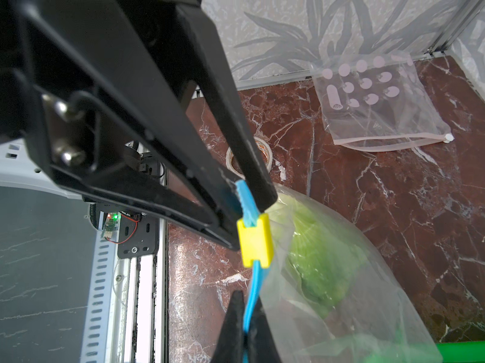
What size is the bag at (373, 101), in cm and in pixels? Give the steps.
Actual span ≈ 23.7 cm
Edge pixels: (321, 109), (426, 93)
Span in pixels = √((426 − 321)² + (109 − 93)²) = 106 px
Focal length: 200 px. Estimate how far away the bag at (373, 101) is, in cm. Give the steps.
Depth = focal length × actual span / span in pixels = 200 × 23.7 / 106 = 44.7 cm
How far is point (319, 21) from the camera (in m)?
0.468
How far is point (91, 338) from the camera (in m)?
0.329
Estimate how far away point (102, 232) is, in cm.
38.3
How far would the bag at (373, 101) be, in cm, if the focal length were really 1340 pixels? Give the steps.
Depth = focal length × actual span / span in pixels = 1340 × 23.7 / 106 = 299.6 cm
